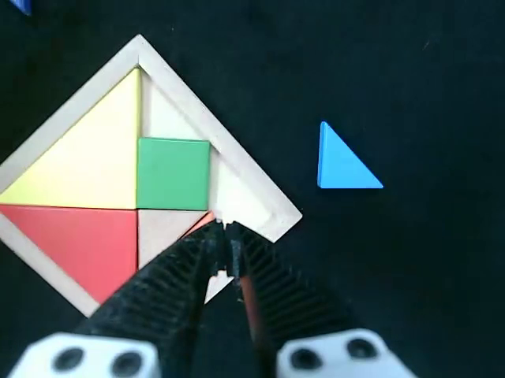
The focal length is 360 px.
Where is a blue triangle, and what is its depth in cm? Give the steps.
Location: (341, 164)
Opposite edges: (317, 185), (354, 153)
Size in pixels = sqrt((354 - 317)**2 + (185 - 153)**2) = 49 px
Actual size ~ 2.5 cm
Distance from the camera = focal length * actual size / size in pixels = 360 * 2.5 / 49 = 18.4 cm
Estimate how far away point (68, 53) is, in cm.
17.1
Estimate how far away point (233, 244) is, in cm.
11.9
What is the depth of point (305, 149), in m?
0.191
